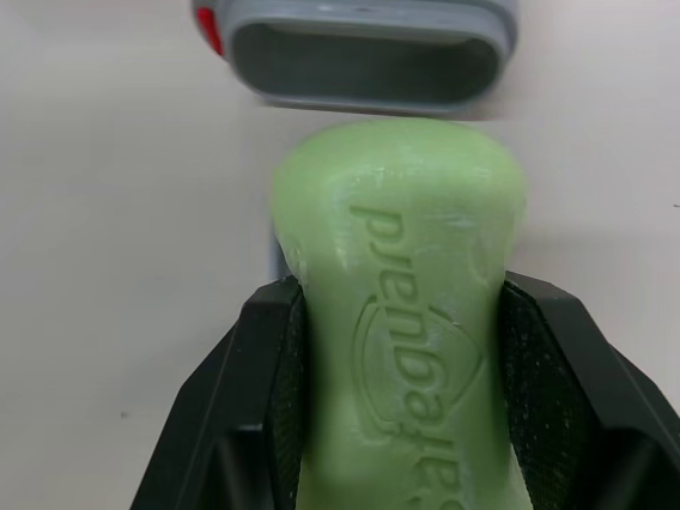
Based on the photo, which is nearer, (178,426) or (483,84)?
(178,426)

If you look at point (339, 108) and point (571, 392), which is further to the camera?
point (339, 108)

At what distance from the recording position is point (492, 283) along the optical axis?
0.082 meters

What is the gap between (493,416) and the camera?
0.259 ft

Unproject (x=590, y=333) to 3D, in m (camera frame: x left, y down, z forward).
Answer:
(-0.036, 0.011, 0.065)

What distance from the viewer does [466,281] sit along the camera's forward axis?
0.080 m

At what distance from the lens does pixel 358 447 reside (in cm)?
7.7

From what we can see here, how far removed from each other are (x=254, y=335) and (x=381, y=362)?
0.022 meters

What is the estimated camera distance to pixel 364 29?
8.8 centimetres

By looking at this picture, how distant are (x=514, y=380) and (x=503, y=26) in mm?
65

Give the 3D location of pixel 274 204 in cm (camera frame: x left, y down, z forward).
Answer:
(1.3, -1.0, 9.4)

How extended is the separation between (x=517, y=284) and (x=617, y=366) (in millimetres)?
22

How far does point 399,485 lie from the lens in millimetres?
75

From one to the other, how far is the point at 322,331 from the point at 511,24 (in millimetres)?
68

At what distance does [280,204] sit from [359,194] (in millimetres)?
18

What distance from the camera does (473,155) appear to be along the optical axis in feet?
0.283

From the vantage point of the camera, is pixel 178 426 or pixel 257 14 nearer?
pixel 178 426

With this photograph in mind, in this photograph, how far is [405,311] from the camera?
0.255 feet

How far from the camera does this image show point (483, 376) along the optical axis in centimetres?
7.9

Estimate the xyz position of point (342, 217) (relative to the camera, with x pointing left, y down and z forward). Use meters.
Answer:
(-0.001, -0.007, 0.082)
